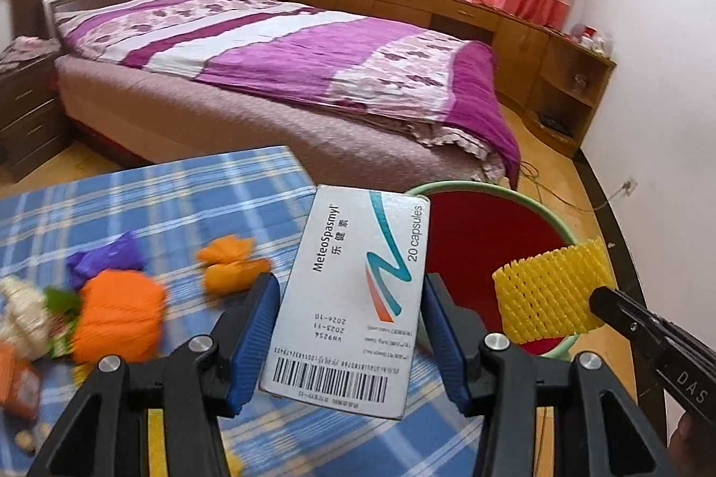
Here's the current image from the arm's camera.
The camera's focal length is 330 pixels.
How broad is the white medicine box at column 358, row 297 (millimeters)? Somewhere near 48 millimeters.
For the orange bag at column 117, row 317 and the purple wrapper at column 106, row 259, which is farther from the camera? I think the purple wrapper.
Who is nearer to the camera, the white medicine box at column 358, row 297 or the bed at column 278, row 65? The white medicine box is the nearer one.
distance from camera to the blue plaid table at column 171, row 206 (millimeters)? It's about 326 millimeters away.
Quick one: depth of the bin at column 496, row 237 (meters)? Looks like 0.417 meters.
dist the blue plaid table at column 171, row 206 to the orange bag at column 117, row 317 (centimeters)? Somewhere around 17.5 centimeters.
